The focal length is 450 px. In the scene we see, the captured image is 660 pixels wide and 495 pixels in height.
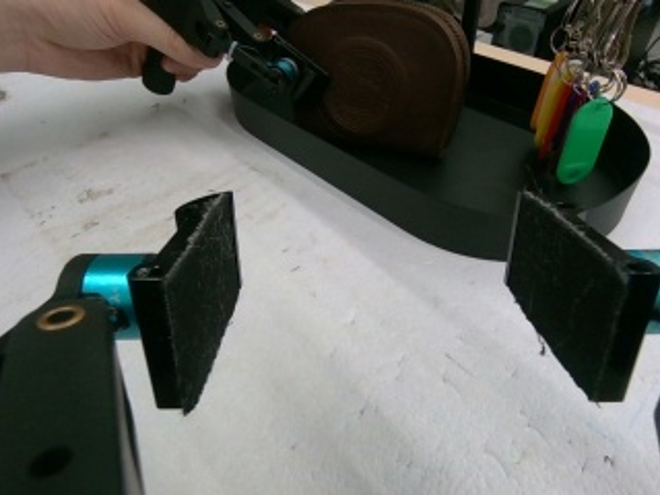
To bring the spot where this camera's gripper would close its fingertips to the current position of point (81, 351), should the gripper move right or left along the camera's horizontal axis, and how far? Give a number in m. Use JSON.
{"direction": "left", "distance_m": 0.046}

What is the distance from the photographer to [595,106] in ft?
0.72

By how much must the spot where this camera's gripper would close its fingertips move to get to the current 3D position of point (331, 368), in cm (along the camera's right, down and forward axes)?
(-1.0, 4.1, 7.0)

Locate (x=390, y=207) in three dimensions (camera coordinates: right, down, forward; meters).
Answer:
(0.032, -0.021, 0.237)

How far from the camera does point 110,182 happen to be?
0.29 meters

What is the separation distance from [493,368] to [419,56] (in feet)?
0.56

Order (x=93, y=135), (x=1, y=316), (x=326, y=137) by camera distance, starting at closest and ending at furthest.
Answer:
(x=1, y=316), (x=326, y=137), (x=93, y=135)

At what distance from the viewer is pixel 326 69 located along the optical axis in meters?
0.27

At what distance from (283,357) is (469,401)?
75 mm

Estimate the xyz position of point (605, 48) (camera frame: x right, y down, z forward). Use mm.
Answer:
(130, -94, 207)

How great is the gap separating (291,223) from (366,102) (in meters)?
0.09

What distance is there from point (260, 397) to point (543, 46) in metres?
1.59

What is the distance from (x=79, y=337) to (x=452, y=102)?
23.7 centimetres

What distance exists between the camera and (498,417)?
0.16m

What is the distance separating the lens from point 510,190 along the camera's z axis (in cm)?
25.5

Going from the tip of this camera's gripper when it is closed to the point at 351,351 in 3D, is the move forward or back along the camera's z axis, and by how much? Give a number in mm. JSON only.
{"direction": "forward", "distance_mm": 75}

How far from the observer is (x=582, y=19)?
208mm

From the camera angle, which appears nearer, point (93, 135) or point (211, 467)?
point (211, 467)

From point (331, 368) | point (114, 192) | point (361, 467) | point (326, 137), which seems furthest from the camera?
point (326, 137)

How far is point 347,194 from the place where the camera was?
263mm

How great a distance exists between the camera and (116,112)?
14.10 inches

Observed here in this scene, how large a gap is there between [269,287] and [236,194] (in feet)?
0.26

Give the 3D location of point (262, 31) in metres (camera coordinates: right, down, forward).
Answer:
(-0.043, -0.137, 0.285)

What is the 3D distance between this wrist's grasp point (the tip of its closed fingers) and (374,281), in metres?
0.10

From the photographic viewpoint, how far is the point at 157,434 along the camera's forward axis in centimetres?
16.6

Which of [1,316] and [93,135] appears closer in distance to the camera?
[1,316]
